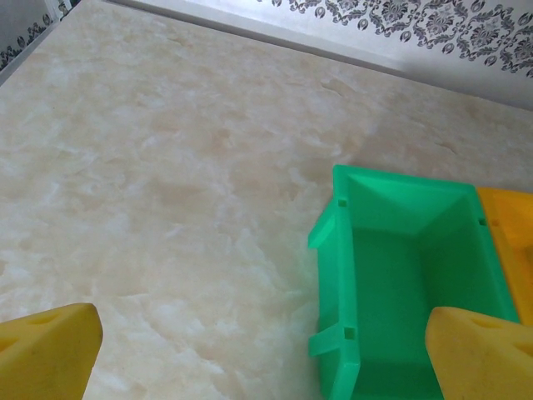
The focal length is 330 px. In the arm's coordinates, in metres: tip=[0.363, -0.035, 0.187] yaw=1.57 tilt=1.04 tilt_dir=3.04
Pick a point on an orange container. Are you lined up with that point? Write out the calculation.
Orange container: pixel (508, 208)
Going straight down, the gripper lands at: (219, 376)
Gap right in the picture ≈ 0.228 m
Gap up in the picture ≈ 0.124 m
Picture right, in the arm's axes = (cos(yaw), sin(yaw)) = (cos(1.57), sin(1.57)) = (0.001, 1.000)
Picture up, in the arm's axes = (-sin(yaw), cos(yaw)) = (-1.000, 0.001)
Move = gap right × picture right + gap up × picture up = 0.228 × (0.001, 1.000) + 0.124 × (-1.000, 0.001) = (-0.124, 0.228) m
Goal = tip + move = (0.363, -0.035) + (-0.124, 0.228) = (0.239, 0.193) m
Length of the move = √((-0.124)² + 0.228²) = 0.260 m
Lined up (within 0.02 m)? 0.260 ≥ 0.02, so no
